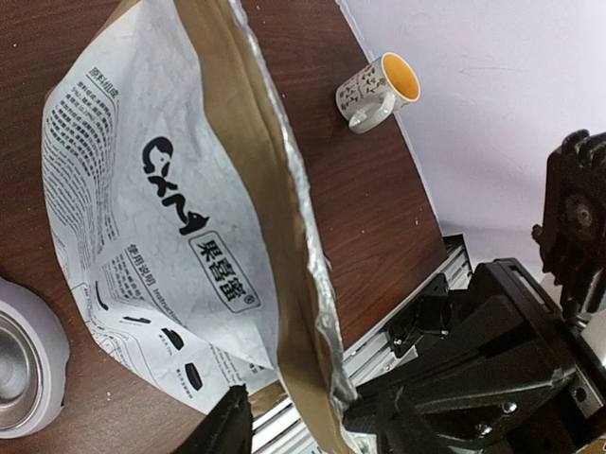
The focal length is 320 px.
The white mug right of the gripper?
Answer: yes
What advance is still needed to bring the fingertips level with the white mug? Report lengths in cm.
Answer: The approach-axis offset between the TCP and the white mug is 40.8 centimeters.
Am I supposed to move up or down in my camera frame to point at the white mug?
Answer: In the camera picture, the jaws need to travel toward the white mug by going up.
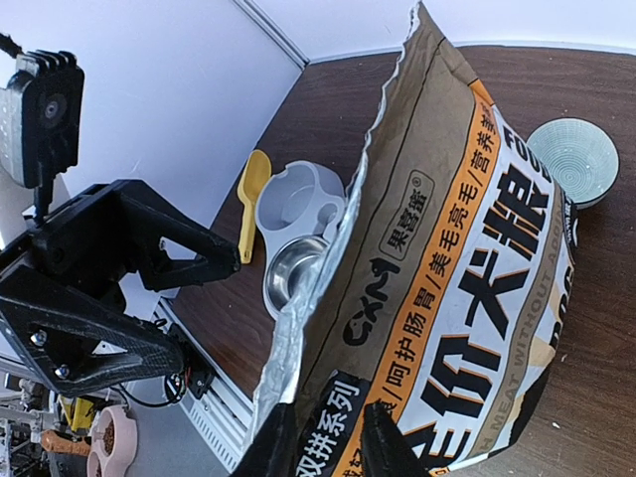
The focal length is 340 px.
The small teal bowl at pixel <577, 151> right of the gripper?
Answer: yes
What advance is still needed to bring the fingertips level with the small teal bowl? Report lengths in cm.
Answer: The approach-axis offset between the TCP and the small teal bowl is 24.8 centimeters.
Am I supposed to move up or down in my camera frame to point at the small teal bowl?
Answer: In the camera picture, the jaws need to travel toward the small teal bowl by going up.
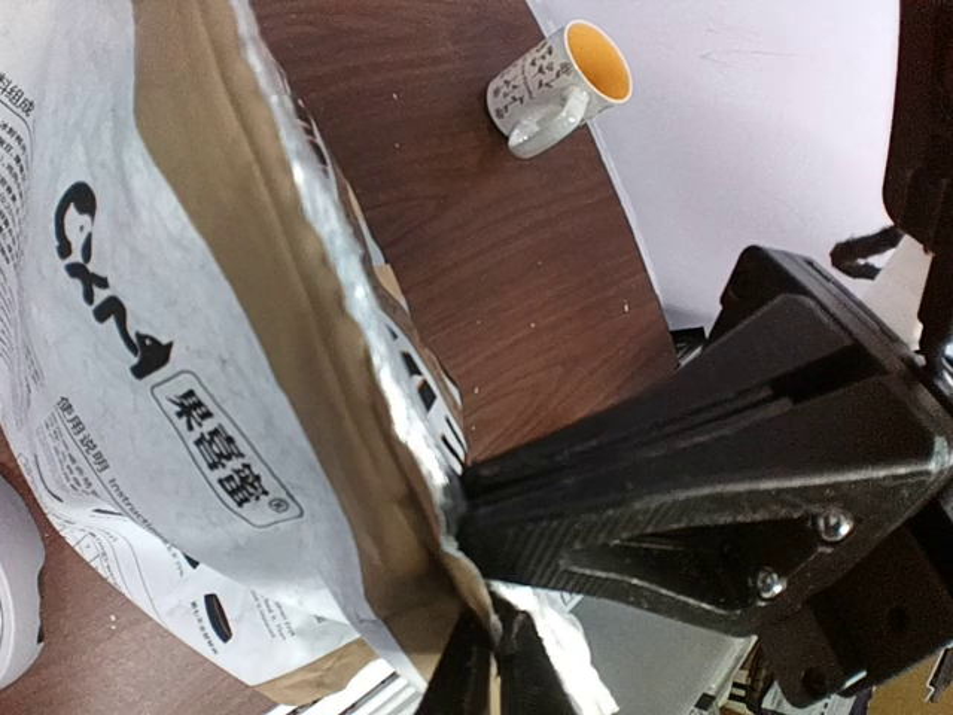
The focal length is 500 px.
The white mug at pixel <574, 75> right of the gripper?
Answer: yes
What advance is still needed to bring the fingertips level with the white mug at pixel <574, 75>? Report lengths in cm.
Answer: The approach-axis offset between the TCP and the white mug at pixel <574, 75> is 36.9 centimeters.
Am I supposed to move up or down in my camera frame to point at the white mug at pixel <574, 75>?
Answer: In the camera picture, the jaws need to travel toward the white mug at pixel <574, 75> by going up.
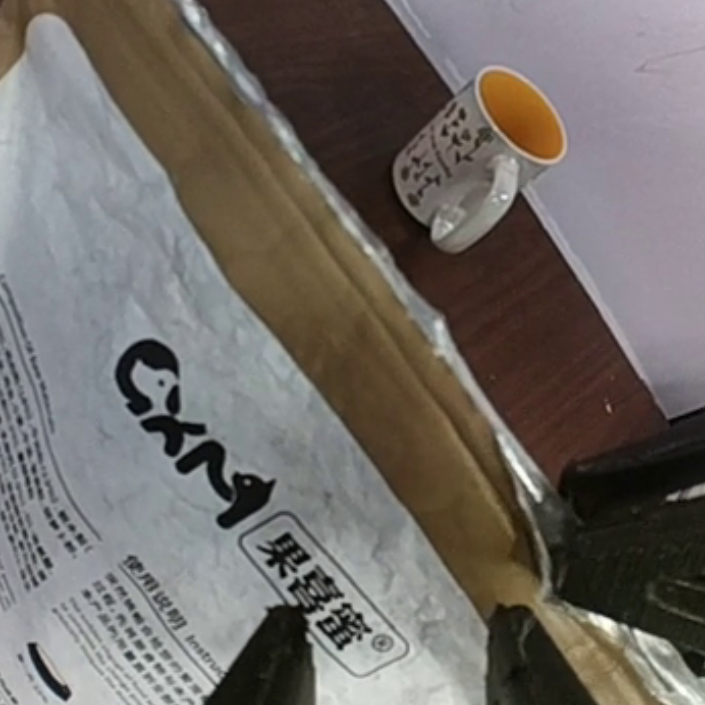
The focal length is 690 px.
The white mug right of the gripper?
Answer: yes
What advance is still needed to bring the fingertips level with the white mug? Report lengths in cm.
Answer: The approach-axis offset between the TCP and the white mug is 40.1 centimeters.
